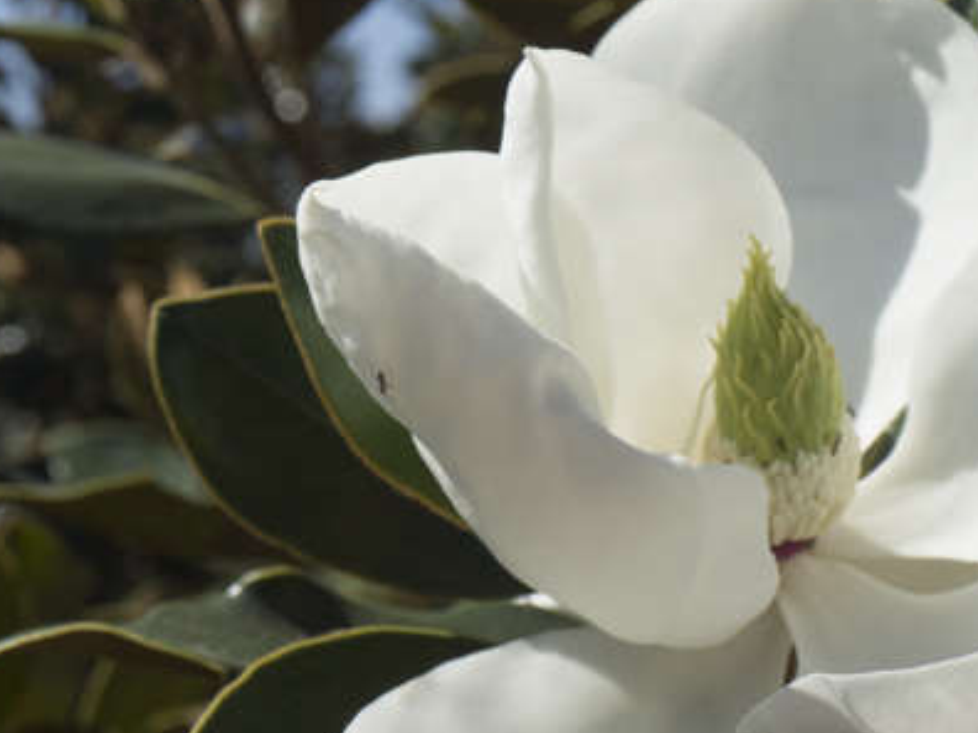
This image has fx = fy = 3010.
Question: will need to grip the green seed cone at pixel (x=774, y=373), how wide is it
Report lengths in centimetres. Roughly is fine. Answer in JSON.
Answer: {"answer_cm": 2}

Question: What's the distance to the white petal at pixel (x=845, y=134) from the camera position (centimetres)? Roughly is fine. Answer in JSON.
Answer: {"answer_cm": 56}

